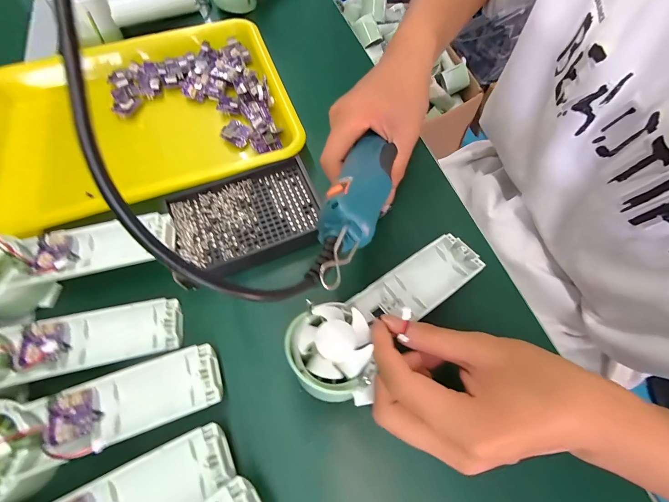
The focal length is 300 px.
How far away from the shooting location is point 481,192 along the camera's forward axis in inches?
14.44

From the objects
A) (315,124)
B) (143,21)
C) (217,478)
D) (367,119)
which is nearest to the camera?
(217,478)

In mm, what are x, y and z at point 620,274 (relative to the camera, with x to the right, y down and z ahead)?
(229, 18, 243)

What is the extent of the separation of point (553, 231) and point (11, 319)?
0.481m

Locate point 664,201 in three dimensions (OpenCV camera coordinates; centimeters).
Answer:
(21.1, -3.2, 19.4)

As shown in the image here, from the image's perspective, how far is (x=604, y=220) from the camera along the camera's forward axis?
0.240m

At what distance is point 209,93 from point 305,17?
267 mm

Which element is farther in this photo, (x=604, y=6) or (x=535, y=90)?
(x=535, y=90)

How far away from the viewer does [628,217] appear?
21.8 centimetres

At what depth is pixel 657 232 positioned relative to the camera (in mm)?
206

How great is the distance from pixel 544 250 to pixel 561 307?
2.38 inches

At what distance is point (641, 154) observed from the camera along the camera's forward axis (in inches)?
8.00

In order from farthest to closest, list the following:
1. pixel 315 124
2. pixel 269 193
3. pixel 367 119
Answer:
1. pixel 315 124
2. pixel 269 193
3. pixel 367 119

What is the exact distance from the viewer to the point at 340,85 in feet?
1.918

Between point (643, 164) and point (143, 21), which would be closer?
point (643, 164)

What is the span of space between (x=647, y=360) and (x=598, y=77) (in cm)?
21.6

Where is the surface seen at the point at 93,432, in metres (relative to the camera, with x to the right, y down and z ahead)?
(-0.158, 0.120, 0.199)

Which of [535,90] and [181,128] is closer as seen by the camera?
[535,90]

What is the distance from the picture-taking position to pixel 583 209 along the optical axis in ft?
0.847

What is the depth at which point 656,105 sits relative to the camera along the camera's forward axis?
0.195 meters

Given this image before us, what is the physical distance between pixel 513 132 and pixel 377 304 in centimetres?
23.2

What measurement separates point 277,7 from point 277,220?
406 millimetres

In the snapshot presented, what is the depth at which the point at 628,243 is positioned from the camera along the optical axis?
0.746ft
